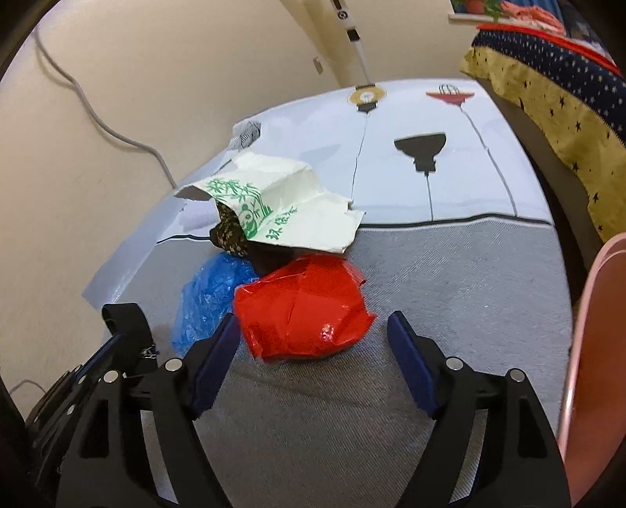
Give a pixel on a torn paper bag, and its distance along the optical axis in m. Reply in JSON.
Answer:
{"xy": [290, 207], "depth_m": 0.159}

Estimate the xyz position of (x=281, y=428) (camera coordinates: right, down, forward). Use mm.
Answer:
(-18, 96, 109)

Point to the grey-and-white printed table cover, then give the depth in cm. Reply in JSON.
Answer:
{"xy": [450, 281], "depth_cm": 12.4}

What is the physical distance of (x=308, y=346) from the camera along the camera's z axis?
109mm

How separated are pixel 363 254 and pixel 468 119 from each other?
222 millimetres

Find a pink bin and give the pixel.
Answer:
(587,352)

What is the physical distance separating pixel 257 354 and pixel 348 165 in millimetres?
194

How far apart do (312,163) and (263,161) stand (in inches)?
3.95

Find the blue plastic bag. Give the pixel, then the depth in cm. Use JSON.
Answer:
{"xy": [207, 293], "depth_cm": 16.6}

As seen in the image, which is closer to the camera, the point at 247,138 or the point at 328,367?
the point at 328,367

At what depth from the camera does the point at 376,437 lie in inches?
3.54

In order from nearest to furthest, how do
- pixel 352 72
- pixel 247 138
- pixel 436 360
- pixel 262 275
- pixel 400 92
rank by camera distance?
pixel 436 360 → pixel 262 275 → pixel 400 92 → pixel 247 138 → pixel 352 72

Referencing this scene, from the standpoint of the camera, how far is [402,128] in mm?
235

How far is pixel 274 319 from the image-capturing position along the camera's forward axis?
0.121m

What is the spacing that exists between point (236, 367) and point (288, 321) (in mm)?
63

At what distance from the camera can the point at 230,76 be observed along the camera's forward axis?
447 mm

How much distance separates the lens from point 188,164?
1.268ft

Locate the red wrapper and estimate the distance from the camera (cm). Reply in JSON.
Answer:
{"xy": [305, 309], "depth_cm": 11.9}

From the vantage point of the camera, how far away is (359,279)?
5.45 inches

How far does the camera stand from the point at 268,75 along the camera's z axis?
1.919ft

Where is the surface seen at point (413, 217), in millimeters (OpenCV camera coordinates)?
(73, -29, 162)

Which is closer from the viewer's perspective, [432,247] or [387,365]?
[387,365]
